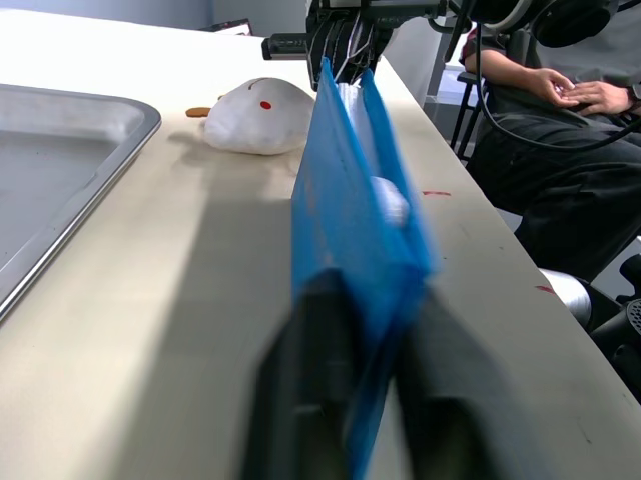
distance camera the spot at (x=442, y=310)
Close to 7.5 cm.

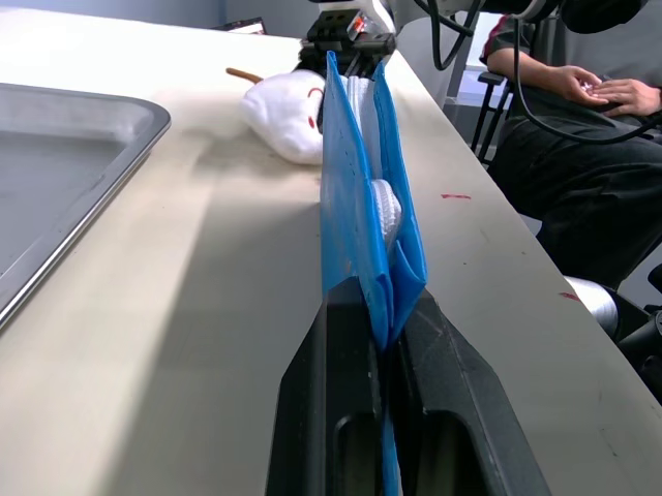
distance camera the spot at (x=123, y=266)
Close to 18.6 cm.

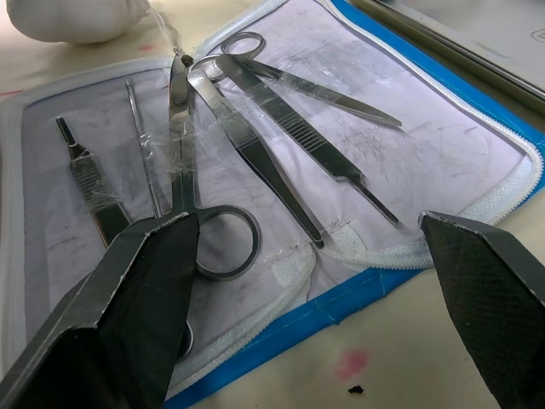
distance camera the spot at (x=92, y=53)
Close to 19.5 cm.

